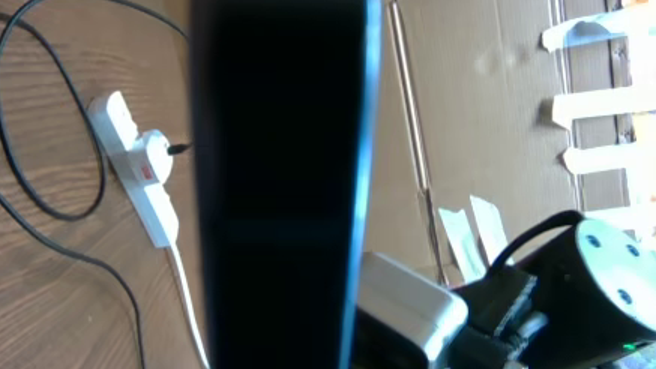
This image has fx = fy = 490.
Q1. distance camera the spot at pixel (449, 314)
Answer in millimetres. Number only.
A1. 169

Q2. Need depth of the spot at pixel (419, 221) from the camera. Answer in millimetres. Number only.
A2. 1086

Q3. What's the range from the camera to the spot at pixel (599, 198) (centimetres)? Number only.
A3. 110

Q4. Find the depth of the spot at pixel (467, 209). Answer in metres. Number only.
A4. 1.09

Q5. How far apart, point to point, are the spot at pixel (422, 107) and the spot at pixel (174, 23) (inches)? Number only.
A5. 21

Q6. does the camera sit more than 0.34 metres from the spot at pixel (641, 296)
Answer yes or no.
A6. No.

